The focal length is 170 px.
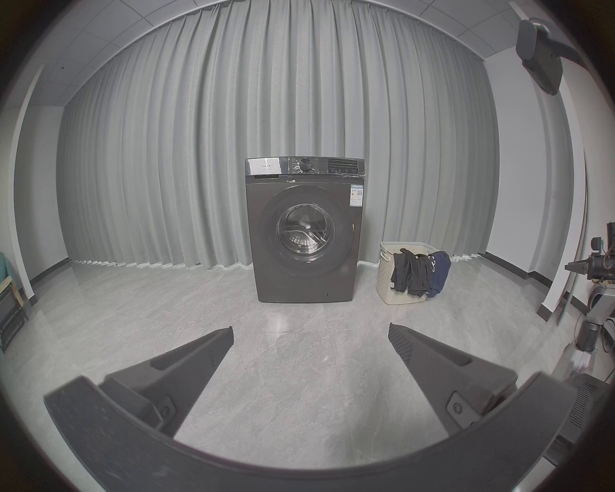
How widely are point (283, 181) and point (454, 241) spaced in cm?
193.4

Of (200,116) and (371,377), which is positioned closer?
(371,377)

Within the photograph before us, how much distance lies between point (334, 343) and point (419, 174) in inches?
59.64

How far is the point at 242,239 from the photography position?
1368 millimetres

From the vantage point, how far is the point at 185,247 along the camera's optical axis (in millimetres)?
1338

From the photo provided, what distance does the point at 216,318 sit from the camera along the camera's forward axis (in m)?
0.840

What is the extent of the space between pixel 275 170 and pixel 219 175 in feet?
2.529

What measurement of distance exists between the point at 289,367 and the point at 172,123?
1915 mm

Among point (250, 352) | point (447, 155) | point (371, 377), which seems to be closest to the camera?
point (371, 377)

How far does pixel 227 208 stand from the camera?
4.353ft

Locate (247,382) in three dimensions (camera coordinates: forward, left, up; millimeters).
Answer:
(512, 230, -535)

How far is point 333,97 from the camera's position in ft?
3.331

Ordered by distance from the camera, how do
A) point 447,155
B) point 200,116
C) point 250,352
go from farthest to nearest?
point 447,155 → point 200,116 → point 250,352

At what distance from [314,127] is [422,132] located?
0.979 m

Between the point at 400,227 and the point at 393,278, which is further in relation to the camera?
the point at 400,227

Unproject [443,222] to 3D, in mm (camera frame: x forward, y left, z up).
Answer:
(1428, -1420, 246)

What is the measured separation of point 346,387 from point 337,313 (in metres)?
0.436

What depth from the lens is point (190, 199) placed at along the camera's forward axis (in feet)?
3.980

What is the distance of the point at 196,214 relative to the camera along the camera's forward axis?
1241 mm

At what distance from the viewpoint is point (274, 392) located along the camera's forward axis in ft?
1.588

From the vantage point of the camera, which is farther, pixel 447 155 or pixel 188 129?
pixel 447 155

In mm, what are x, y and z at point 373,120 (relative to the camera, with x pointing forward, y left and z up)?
(1138, -554, 1048)

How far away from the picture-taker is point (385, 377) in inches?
20.53
